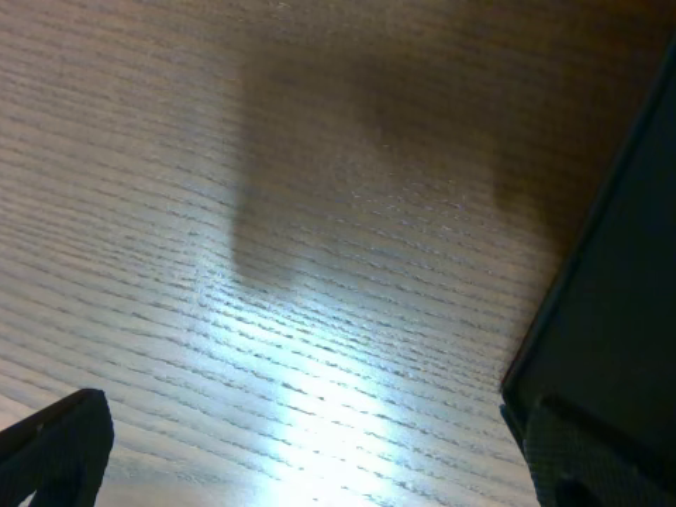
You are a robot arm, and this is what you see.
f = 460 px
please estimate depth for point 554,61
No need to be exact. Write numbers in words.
one hundred twenty-seven millimetres
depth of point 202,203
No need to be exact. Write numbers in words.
one hundred forty millimetres
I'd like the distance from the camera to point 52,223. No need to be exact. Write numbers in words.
one hundred forty-three millimetres
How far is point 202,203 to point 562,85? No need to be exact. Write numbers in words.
one hundred nine millimetres
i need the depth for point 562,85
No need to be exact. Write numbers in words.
one hundred twenty-nine millimetres
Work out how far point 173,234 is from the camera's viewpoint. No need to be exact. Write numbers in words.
one hundred forty-three millimetres
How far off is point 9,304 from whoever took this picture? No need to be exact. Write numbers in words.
one hundred fifty-one millimetres
